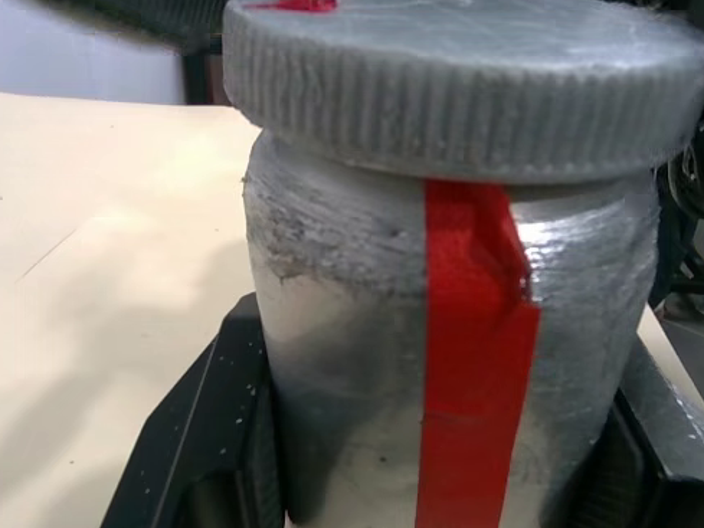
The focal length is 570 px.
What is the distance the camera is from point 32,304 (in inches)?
11.92

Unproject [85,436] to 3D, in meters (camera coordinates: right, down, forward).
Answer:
(-0.107, 0.070, 0.231)

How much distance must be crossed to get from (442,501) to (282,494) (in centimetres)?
2.4

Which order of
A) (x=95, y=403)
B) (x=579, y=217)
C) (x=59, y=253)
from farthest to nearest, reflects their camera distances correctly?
(x=59, y=253) → (x=95, y=403) → (x=579, y=217)

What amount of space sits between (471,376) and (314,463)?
23 millimetres

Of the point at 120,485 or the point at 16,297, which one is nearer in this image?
the point at 120,485

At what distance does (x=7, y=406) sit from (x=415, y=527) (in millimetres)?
235

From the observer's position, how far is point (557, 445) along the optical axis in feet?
0.198

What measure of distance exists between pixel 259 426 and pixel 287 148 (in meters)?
0.031

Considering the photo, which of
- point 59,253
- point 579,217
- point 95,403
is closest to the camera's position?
point 579,217

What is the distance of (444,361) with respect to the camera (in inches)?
2.16

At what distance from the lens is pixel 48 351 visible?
0.272m

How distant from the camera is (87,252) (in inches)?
13.78

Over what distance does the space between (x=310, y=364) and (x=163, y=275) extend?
0.957ft

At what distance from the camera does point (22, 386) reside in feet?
0.825

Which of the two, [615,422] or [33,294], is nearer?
[615,422]

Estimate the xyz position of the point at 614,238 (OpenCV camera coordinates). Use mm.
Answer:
(26, -3, 56)

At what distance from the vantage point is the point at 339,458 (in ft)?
0.209

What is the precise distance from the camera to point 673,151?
0.055 m

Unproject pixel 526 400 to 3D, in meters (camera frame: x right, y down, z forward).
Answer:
(0.018, 0.014, 0.056)

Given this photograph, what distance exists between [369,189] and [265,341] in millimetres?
24

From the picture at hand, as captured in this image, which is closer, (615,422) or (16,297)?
(615,422)

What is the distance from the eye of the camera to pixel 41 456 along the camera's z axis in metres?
0.221
